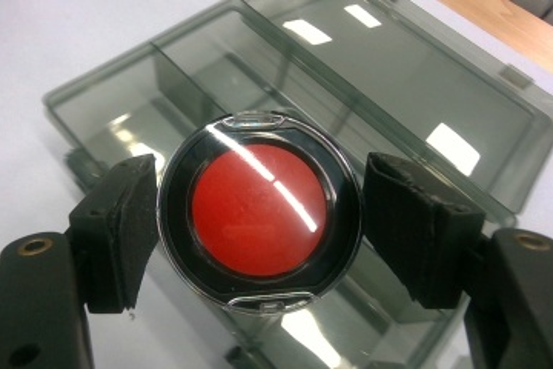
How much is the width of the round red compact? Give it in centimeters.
5.3
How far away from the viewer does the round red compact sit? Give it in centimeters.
8.7
